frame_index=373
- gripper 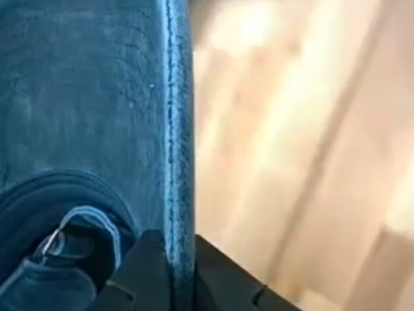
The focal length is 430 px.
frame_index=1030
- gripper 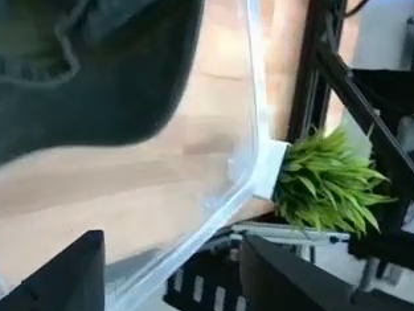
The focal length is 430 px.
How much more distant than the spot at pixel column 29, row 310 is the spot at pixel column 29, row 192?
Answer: 25.6 centimetres.
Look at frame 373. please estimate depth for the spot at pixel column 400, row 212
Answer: 27.6 centimetres.
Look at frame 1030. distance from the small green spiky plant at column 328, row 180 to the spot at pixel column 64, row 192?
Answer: 32.1 centimetres.
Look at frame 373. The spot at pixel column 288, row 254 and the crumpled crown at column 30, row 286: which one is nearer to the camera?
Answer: The crumpled crown at column 30, row 286.
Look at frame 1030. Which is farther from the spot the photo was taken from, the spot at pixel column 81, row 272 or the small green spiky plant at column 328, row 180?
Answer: The small green spiky plant at column 328, row 180.
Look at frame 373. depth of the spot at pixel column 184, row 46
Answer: 10.7 centimetres.
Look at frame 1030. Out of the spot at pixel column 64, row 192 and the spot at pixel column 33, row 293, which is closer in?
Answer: The spot at pixel column 33, row 293.
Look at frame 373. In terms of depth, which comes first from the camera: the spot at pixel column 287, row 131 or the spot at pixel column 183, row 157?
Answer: The spot at pixel column 183, row 157.
